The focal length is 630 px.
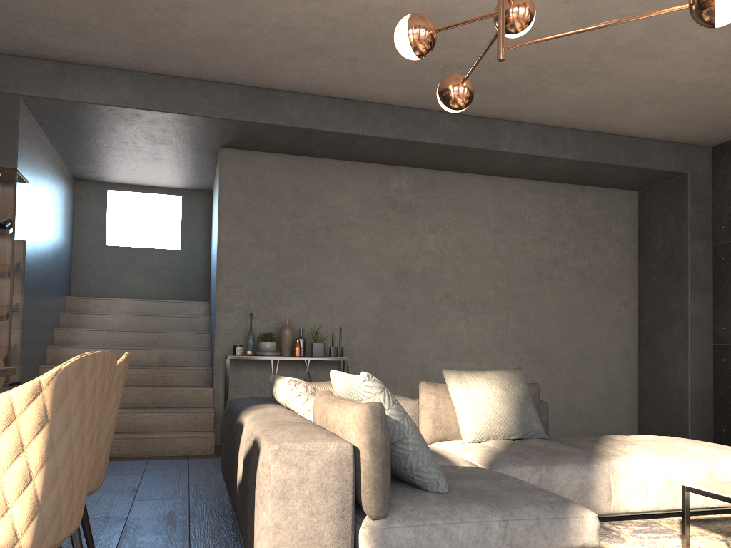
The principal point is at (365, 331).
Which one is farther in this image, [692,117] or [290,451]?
[692,117]

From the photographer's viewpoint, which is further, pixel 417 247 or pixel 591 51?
pixel 417 247

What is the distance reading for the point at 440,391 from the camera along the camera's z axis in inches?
146

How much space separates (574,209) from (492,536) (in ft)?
18.4

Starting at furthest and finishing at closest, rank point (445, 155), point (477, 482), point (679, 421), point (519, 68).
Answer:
1. point (679, 421)
2. point (445, 155)
3. point (519, 68)
4. point (477, 482)

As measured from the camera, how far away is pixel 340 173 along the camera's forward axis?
20.3 feet

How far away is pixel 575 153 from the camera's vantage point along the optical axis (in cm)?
605

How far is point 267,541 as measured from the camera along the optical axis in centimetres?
182

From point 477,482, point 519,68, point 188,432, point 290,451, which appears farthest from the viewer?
point 188,432

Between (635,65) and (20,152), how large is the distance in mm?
4698

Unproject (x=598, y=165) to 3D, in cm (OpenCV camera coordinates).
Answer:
(229, -164, 620)

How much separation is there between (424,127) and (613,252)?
2.78 m

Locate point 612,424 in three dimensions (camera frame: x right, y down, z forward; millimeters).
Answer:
(2709, 1016, 6924)

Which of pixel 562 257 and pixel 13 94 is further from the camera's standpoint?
pixel 562 257

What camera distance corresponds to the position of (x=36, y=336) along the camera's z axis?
5459 mm

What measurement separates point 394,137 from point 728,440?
14.4 ft

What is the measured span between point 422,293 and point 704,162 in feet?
10.5

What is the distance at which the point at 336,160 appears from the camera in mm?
6167

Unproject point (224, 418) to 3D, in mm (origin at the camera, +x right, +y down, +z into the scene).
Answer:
(-783, 482, 3500)

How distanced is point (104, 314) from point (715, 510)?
18.7ft

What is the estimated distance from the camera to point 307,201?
6076 mm

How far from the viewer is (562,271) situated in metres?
6.81

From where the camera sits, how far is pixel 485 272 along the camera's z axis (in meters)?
6.57
